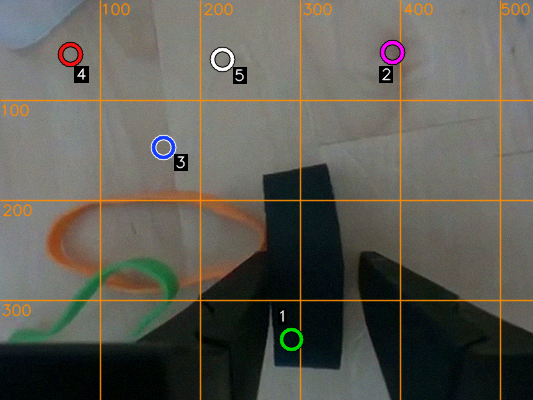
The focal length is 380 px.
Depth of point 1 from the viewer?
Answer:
approx. 4.0 inches
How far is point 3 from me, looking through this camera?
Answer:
approx. 4.7 inches
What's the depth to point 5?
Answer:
approx. 4.5 inches
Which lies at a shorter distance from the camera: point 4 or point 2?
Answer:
point 2
